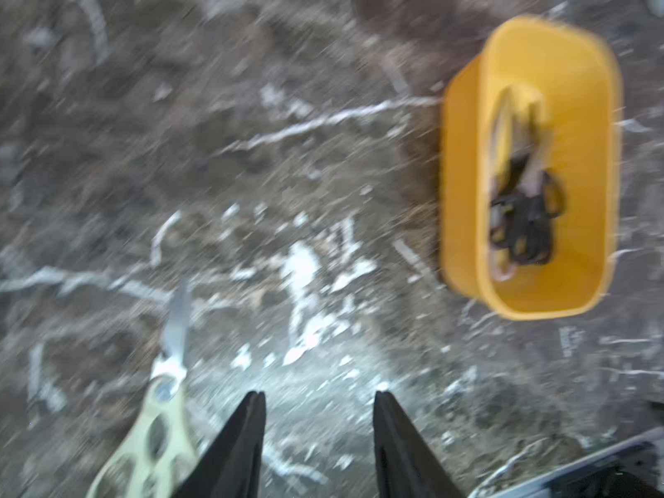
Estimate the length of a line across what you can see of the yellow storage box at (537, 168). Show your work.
Physical size ≈ 17.2 cm
Opposite edges: (441, 165), (618, 171)
Size in the image = √((618 − 441)² + (171 − 165)²) = 177 px
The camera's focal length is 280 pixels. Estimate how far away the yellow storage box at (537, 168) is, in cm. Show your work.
Depth = focal length × physical size / size in the image = 280 × 17.2 / 177 = 27.2 cm
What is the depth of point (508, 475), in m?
0.333
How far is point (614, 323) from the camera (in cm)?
37.9
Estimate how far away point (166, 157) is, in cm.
22.4
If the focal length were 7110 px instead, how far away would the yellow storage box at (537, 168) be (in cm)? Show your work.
Depth = focal length × physical size / size in the image = 7110 × 17.2 / 177 = 690.9 cm
